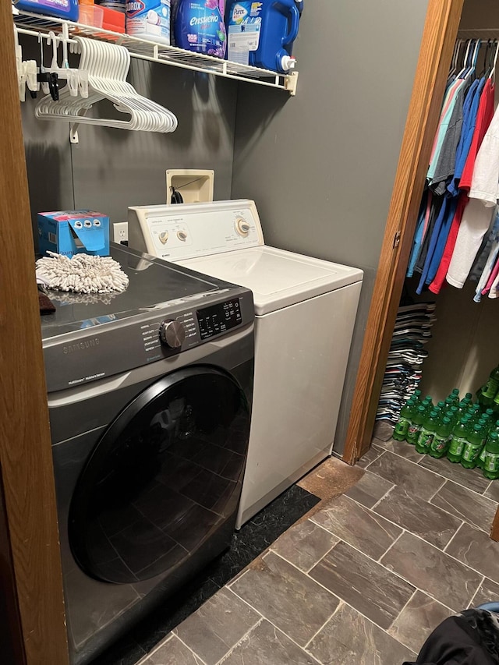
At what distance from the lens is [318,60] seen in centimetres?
176

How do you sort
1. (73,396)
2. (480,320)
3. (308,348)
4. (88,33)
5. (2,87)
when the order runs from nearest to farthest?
(2,87)
(73,396)
(88,33)
(308,348)
(480,320)

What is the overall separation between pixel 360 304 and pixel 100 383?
1.20 m

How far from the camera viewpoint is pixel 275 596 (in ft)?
4.83

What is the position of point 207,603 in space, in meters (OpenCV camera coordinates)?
(-0.12, 0.80, 1.43)

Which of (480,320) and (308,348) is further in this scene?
(480,320)

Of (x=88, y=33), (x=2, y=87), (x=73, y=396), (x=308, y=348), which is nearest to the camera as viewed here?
(x=2, y=87)

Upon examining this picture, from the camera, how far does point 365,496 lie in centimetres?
193

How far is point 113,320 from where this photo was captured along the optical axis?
3.29 ft

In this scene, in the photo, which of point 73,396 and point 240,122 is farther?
point 240,122

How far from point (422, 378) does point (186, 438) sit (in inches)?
74.0

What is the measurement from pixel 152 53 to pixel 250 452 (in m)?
1.31

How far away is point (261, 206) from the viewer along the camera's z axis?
208cm

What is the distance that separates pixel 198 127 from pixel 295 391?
112 centimetres

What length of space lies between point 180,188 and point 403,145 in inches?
34.8

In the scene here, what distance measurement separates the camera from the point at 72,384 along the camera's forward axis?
35.2 inches

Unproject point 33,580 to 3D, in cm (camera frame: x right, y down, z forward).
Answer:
(-39, 44, 86)

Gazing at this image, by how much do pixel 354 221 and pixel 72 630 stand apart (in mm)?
1524

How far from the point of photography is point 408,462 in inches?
86.0

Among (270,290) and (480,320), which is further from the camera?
(480,320)

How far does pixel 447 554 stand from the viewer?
1.69 metres

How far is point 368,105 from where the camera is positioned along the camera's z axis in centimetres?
169

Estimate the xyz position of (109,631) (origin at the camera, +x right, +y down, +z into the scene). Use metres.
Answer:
(-0.35, 0.75, 1.21)
